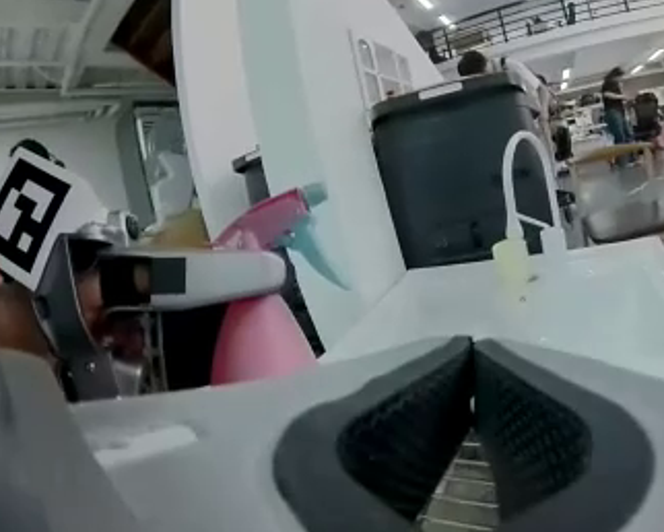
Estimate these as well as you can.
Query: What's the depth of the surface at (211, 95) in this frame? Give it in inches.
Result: 60.9
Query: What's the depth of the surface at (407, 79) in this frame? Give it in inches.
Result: 101.7
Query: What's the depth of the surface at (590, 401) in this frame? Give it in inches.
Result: 2.3
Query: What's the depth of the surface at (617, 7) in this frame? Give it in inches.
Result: 100.8
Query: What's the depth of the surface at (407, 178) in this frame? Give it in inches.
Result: 36.8
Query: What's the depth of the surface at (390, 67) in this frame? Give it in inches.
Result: 93.1
